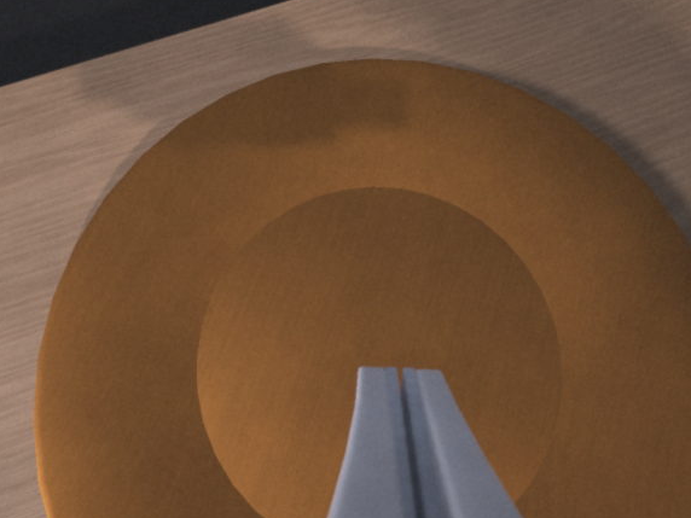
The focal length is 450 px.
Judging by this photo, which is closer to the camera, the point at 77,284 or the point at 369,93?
the point at 77,284

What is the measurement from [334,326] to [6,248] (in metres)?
0.154

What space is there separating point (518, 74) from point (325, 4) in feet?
0.348

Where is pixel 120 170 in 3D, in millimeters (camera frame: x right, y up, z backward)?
(-107, 42, -212)

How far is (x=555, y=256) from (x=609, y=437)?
0.237 feet

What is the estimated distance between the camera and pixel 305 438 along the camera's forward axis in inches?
6.99

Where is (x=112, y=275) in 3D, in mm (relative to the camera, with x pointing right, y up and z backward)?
(-95, -7, -183)

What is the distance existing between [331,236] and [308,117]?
2.14 inches

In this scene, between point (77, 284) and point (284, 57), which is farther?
point (284, 57)

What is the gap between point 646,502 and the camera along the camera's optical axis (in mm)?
161

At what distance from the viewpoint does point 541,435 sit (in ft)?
0.579

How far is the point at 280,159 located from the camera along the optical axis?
7.90 inches

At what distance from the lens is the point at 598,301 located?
0.183 meters

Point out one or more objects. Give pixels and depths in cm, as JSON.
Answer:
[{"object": "plate", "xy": [379, 267], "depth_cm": 19.4}]

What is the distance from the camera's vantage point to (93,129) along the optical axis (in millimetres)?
218

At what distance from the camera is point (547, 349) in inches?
7.26

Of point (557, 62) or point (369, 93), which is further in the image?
point (557, 62)

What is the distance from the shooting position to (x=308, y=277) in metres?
0.194
